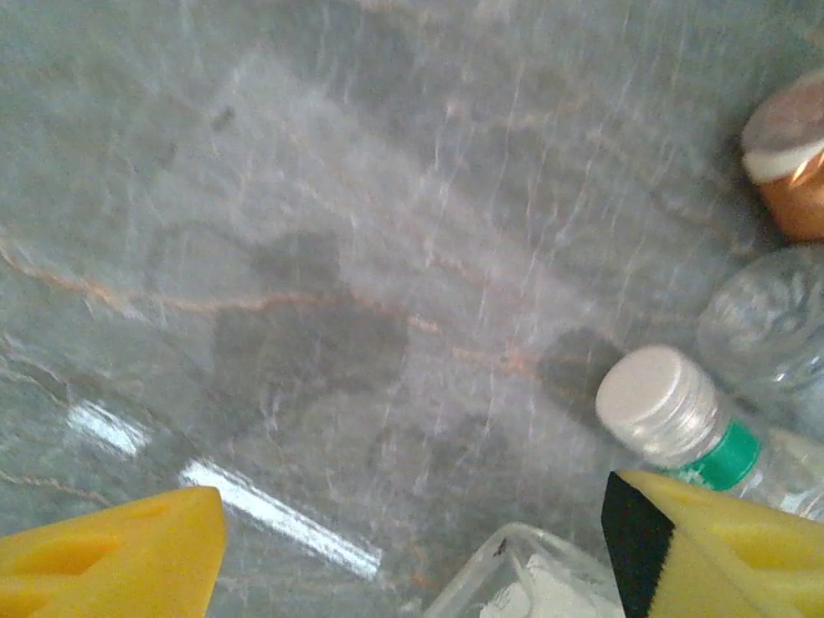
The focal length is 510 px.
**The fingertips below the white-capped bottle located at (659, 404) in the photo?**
Yes.

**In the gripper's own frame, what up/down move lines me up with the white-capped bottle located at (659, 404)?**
The up/down offset of the white-capped bottle located at (659, 404) from the tool axis, in the end effector's frame, is 1.5 inches down.

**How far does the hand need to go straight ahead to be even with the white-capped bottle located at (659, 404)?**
The white-capped bottle located at (659, 404) is 3.2 inches ahead.

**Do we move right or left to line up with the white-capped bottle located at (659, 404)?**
For the white-capped bottle located at (659, 404), it's right.

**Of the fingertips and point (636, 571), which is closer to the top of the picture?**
The fingertips are closer to the top edge than point (636, 571).

